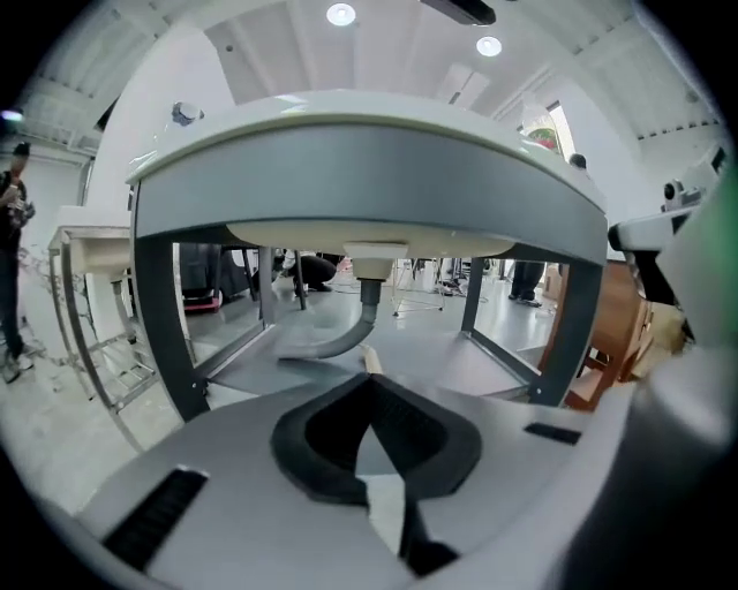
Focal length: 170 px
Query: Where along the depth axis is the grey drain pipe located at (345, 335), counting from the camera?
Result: approx. 12.9 in
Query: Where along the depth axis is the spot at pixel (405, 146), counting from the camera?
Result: approx. 4.3 in
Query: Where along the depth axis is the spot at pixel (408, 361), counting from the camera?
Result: approx. 14.0 in
